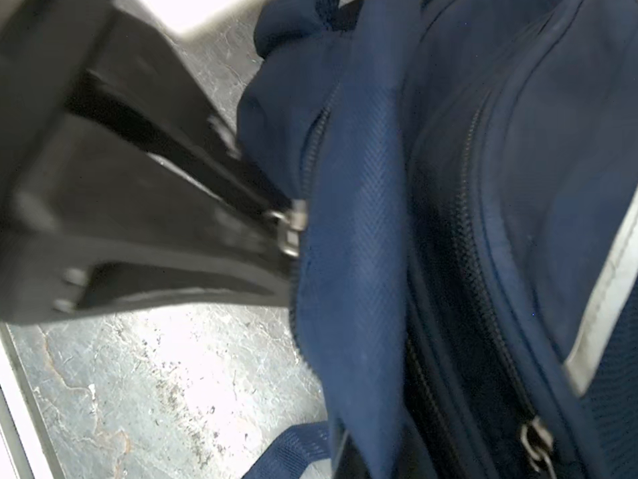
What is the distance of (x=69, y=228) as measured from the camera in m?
0.090

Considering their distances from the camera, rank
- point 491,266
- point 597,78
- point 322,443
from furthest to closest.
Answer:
point 322,443 > point 597,78 > point 491,266

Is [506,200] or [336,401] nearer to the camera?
[336,401]

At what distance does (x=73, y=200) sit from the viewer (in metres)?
0.092

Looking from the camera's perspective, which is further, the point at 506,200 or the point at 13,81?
the point at 506,200

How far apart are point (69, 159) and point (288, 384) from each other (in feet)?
0.746

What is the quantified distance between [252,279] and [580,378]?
89 millimetres

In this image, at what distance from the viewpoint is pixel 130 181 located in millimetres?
101

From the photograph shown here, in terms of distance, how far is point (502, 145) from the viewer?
0.405 ft

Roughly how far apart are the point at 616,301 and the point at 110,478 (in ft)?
0.994

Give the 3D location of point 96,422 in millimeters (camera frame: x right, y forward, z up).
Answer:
(-135, 316, -104)

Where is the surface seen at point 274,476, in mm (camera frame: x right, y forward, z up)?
(-23, 286, -128)

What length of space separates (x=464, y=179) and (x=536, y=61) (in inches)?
2.25

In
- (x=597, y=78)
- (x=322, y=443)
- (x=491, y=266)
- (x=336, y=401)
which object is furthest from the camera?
(x=322, y=443)

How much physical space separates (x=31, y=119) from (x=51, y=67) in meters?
0.013

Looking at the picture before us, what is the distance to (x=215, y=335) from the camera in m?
0.311

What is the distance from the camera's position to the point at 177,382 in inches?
12.22

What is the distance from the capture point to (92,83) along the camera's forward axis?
4.13 inches

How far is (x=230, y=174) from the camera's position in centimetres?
12.1

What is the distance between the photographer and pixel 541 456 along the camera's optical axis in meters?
0.113

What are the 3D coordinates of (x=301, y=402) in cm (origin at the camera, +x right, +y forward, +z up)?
(-0.8, 29.4, -9.2)

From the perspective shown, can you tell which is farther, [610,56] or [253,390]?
[253,390]

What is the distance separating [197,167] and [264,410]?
21.2 cm
